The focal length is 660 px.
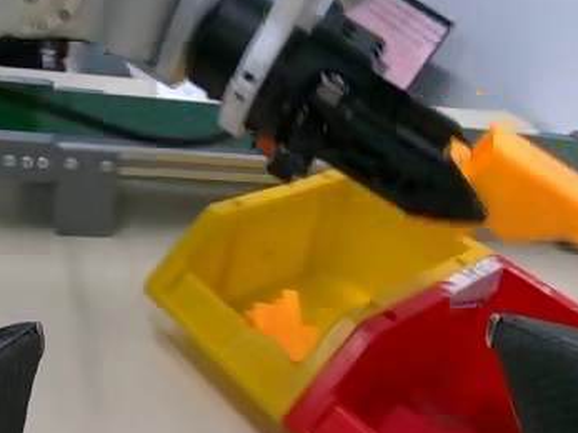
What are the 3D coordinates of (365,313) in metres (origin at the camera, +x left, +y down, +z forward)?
(-0.036, 0.047, 0.318)

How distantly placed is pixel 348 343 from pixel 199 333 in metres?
0.085

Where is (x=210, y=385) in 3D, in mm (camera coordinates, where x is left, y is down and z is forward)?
(43, 94, 355)

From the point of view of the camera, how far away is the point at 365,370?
1.048 ft

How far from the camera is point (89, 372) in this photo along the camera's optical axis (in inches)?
13.42

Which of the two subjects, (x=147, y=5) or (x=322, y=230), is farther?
(x=322, y=230)

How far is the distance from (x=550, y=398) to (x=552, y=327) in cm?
1.2

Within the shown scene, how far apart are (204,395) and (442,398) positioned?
5.31 inches

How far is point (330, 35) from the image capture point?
0.262 metres

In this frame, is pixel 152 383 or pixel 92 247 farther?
pixel 92 247

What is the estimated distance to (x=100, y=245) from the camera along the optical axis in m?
0.442

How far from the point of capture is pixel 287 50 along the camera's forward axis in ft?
0.838

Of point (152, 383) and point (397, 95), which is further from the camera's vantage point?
point (152, 383)

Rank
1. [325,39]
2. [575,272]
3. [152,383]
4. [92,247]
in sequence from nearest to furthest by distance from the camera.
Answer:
[325,39], [152,383], [92,247], [575,272]

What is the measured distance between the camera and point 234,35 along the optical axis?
0.269 metres

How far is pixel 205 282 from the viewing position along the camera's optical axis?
0.390 meters

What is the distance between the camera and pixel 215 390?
1.157 feet

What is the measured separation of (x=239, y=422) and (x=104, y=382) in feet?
0.247

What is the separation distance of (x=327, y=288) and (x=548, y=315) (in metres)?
0.142

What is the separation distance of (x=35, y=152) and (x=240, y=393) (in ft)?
0.653

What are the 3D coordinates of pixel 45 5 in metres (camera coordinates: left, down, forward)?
(0.097, -0.084, 0.260)

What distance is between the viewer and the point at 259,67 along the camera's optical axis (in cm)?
25.1

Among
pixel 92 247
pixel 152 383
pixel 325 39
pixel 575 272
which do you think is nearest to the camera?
pixel 325 39
